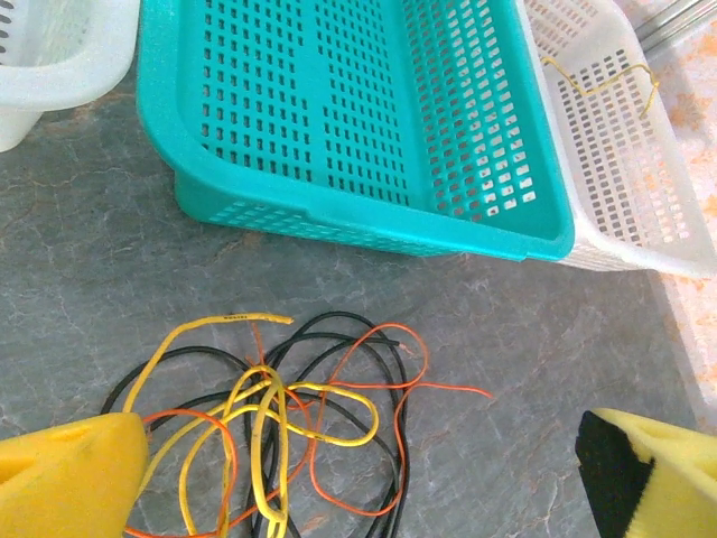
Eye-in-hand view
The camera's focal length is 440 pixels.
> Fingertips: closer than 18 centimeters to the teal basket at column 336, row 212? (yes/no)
Yes.
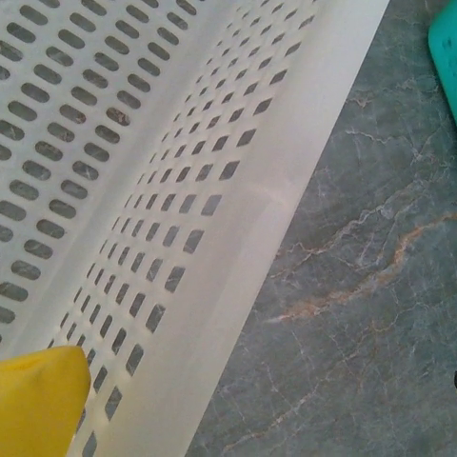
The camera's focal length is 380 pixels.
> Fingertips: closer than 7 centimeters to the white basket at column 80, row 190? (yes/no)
No.
